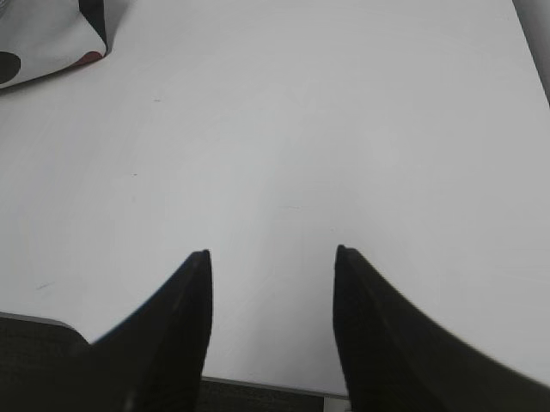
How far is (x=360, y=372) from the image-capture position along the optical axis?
94mm

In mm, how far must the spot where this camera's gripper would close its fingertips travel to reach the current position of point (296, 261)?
247

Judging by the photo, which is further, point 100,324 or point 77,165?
point 77,165

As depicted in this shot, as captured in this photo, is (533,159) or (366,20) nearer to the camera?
(533,159)

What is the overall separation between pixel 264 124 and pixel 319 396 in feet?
0.87

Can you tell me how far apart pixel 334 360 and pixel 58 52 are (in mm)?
407

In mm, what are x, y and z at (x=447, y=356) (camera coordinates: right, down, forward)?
(28, 27, 70)

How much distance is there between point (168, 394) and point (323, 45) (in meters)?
0.51

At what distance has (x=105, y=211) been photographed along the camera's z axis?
38.1 cm

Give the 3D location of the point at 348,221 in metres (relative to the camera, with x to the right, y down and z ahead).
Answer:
(0.066, 0.029, 0.389)

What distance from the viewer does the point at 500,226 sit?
15.54 inches

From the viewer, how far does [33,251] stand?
0.36m

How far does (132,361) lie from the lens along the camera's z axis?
69 mm

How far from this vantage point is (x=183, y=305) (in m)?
0.09

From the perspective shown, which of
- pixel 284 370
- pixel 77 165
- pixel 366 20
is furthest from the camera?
pixel 366 20

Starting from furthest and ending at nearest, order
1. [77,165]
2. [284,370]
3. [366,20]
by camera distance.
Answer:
[366,20]
[77,165]
[284,370]

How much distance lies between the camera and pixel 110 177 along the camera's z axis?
401mm

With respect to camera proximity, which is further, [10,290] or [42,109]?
[42,109]

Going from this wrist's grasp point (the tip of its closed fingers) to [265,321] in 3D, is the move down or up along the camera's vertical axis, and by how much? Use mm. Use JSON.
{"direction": "down", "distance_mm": 79}

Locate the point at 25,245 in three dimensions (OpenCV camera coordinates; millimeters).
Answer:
(-212, 47, 358)

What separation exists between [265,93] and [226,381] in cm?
30.1

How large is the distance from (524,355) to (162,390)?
348 mm

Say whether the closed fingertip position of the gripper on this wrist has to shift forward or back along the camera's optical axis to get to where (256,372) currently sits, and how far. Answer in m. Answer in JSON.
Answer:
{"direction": "forward", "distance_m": 0.192}

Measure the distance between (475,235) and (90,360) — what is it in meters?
0.38

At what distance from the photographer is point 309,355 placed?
0.32 metres

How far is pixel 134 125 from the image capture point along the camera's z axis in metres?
0.44

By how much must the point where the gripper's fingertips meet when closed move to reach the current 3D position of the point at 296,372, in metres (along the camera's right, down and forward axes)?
(0.016, 0.110, 0.194)
